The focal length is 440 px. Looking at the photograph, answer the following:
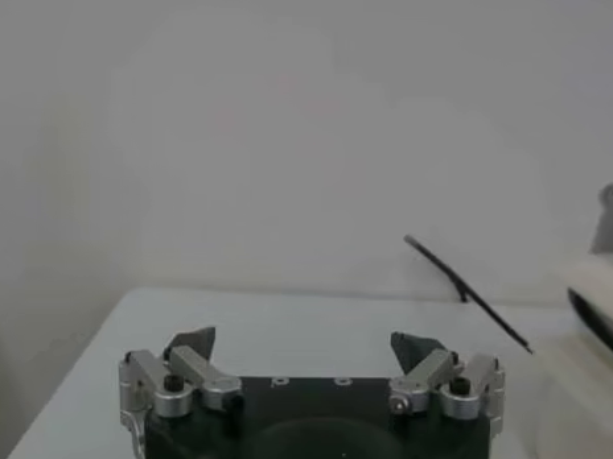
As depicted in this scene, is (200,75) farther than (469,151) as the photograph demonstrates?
No

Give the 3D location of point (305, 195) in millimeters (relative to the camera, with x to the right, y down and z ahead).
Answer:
(-2, -42, 541)

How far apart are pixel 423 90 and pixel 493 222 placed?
19.3cm

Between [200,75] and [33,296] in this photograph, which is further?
[33,296]

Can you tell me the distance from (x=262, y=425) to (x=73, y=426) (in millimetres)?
293

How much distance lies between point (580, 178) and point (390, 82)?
267 millimetres

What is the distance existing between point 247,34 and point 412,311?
0.391 metres

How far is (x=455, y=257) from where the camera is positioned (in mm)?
583

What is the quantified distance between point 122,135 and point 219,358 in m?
0.284

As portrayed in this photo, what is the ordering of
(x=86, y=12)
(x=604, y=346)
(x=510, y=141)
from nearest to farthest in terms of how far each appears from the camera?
1. (x=604, y=346)
2. (x=86, y=12)
3. (x=510, y=141)

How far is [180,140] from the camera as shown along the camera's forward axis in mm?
510

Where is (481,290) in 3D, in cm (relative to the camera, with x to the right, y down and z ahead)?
(23.8, 8.4, 60.5)

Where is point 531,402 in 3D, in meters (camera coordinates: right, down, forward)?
(0.217, 0.167, 0.427)

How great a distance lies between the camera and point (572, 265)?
0.265 m

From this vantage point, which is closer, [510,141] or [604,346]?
[604,346]

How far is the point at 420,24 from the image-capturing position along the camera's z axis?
475 millimetres

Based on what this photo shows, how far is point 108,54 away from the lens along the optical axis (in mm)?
472

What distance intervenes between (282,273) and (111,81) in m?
0.311

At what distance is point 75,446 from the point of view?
0.326 meters

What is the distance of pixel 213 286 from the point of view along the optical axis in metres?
0.580

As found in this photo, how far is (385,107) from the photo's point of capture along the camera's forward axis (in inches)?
19.91

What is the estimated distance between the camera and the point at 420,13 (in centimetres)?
47.2

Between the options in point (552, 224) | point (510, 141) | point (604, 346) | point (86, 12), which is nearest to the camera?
point (604, 346)
